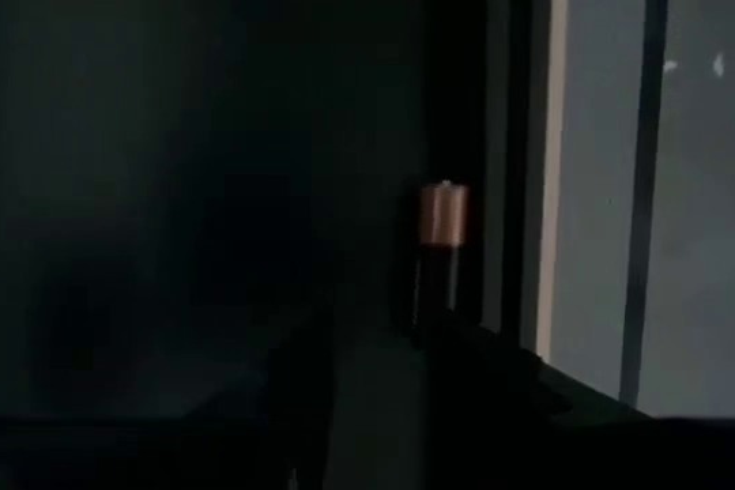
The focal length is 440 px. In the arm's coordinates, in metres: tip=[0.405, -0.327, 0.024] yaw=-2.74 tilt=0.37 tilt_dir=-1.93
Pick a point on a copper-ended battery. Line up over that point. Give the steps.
Copper-ended battery: pixel (441, 259)
Spot straight below the gripper: (350, 300)
Offset right in the picture ≈ 0.021 m
Offset up in the picture ≈ 0.014 m
Picture right, in the arm's axes = (cos(yaw), sin(yaw)) = (cos(-2.74), sin(-2.74)) = (-0.920, -0.391)
Picture up, in the arm's axes = (-sin(yaw), cos(yaw)) = (0.391, -0.920)
Move = offset right × picture right + offset up × picture up = 0.021 × (-0.920, -0.391) + 0.014 × (0.391, -0.920) = (-0.014, -0.021) m
New position = tip + move = (0.405, -0.327) + (-0.014, -0.021) = (0.391, -0.348) m
Distance to move = √((-0.014)² + (-0.021)²) = 0.025 m
Lined up before moving (within 0.02 m)? 0.025 ≥ 0.02, so no
